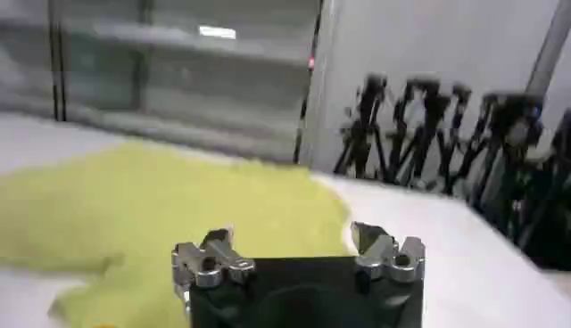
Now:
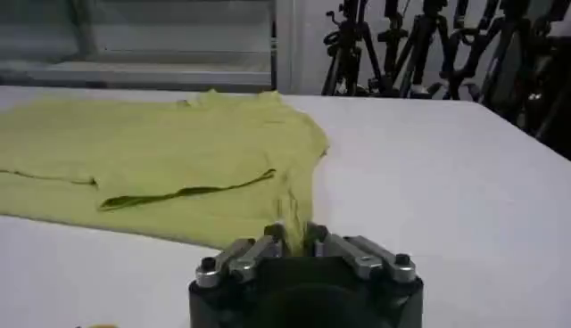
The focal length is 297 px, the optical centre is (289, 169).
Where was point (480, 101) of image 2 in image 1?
[471, 201]
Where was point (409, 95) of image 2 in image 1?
[409, 186]
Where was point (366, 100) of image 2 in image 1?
[374, 183]
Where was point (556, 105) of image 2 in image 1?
[535, 215]
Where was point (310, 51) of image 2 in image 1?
[327, 136]
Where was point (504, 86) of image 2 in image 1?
[491, 191]
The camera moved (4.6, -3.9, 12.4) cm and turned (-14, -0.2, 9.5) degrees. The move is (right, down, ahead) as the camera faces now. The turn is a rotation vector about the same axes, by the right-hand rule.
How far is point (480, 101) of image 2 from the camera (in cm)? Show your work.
Same point in image 1: (471, 201)
Lens distortion: small
Corrected for the turn = (471, 201) rotated by (14, 0.2, -9.5) degrees = (472, 97)
Disparity in x = 472 − 480 = -8 px, too small to triangulate
Estimated depth ≈ 100.6 cm
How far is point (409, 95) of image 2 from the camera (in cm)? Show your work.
Same point in image 1: (409, 186)
Lens distortion: small
Corrected for the turn = (409, 186) rotated by (14, 0.2, -9.5) degrees = (408, 92)
Disparity in y = 92 − 95 = -3 px, too small to triangulate
Estimated depth ≈ 110.8 cm
